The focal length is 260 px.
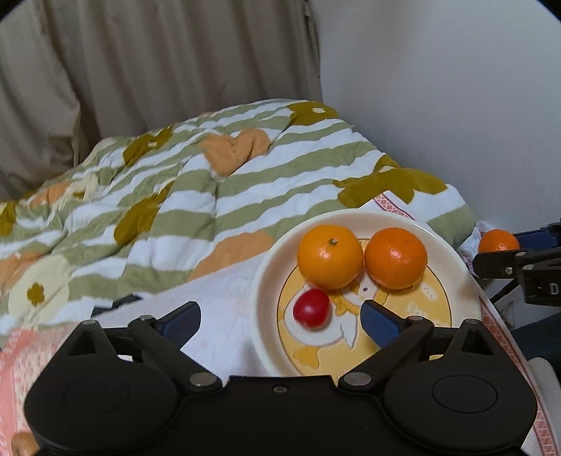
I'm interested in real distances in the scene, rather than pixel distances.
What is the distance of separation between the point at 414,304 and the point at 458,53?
647 mm

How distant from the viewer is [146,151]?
86.7 cm

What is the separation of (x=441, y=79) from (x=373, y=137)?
1.379 feet

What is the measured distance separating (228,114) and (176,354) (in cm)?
108.5

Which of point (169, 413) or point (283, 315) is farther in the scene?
point (283, 315)

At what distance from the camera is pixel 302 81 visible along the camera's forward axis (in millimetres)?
1134

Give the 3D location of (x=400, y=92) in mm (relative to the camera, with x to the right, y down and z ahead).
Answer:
(383, -487, 678)

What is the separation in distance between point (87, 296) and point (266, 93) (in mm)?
1214

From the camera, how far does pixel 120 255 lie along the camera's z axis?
55.3cm

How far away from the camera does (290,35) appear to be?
3.133 feet

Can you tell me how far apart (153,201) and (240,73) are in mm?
830

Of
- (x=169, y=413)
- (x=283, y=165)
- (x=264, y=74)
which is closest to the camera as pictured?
(x=169, y=413)

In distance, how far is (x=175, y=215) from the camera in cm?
53.9

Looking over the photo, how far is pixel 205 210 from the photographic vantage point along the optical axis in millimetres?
588

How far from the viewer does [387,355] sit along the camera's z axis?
0.072 meters

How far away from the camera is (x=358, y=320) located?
0.707 ft

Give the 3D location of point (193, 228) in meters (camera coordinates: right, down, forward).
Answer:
(-0.188, -0.033, 0.538)

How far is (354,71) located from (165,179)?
78.9 centimetres

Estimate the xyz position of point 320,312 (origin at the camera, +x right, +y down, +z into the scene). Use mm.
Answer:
(32, 54, 203)

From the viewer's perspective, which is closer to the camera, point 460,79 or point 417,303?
point 417,303

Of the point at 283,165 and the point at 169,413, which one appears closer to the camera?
the point at 169,413

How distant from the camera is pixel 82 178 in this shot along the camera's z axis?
2.536 feet

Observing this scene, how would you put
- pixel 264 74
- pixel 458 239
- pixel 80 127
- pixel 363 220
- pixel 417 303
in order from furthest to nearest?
pixel 264 74
pixel 80 127
pixel 458 239
pixel 363 220
pixel 417 303
